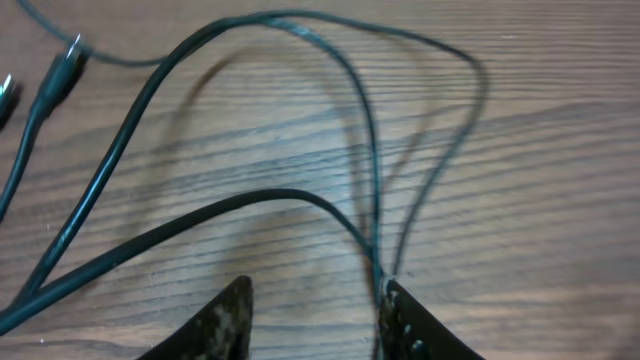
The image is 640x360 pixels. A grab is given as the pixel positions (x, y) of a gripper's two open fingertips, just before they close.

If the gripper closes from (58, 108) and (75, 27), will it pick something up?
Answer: No

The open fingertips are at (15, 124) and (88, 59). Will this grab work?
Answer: No

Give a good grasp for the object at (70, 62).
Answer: [[24, 82], [78, 105]]

